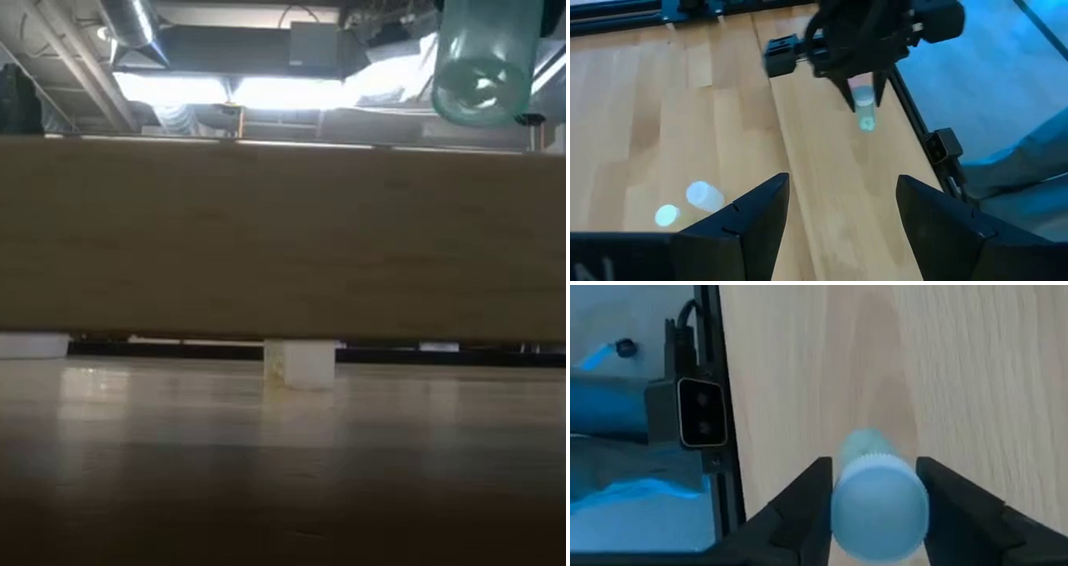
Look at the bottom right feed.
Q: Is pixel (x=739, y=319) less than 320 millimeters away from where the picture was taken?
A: yes
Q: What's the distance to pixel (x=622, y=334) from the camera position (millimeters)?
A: roughly 1406 millimeters
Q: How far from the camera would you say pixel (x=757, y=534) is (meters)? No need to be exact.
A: roughly 0.06 meters
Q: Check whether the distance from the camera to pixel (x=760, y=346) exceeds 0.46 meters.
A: no
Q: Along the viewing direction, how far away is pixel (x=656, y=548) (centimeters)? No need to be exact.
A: roughly 132 centimeters
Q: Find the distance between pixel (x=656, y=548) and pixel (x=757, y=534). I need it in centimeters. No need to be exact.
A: roughly 143 centimeters
